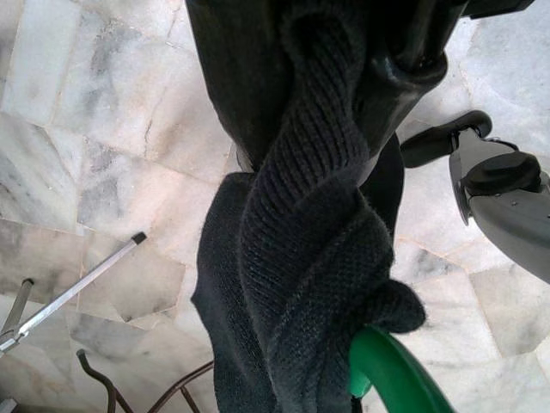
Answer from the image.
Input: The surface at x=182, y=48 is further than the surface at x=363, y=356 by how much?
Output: Close to 61.4 cm.
